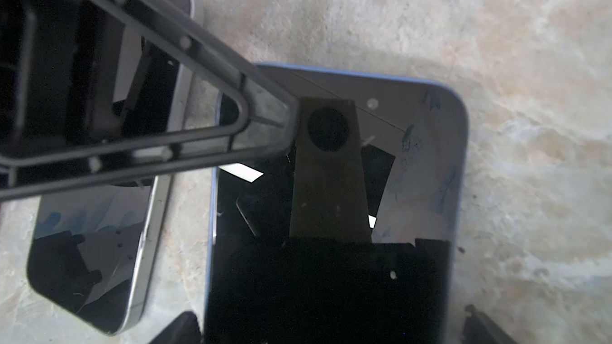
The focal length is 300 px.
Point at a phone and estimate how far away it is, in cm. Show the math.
Position in the image: (323, 331)
Edges: (211, 240), (450, 268)
Size in the image = √((450 − 211)² + (268 − 240)²) = 241 px
Real size ≈ 7.5 cm
Depth = focal length × real size ÷ size in the image = 300 × 7.5 ÷ 241 = 9.3 cm
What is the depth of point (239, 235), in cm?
9.5
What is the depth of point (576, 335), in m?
0.09
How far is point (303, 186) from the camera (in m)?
0.09
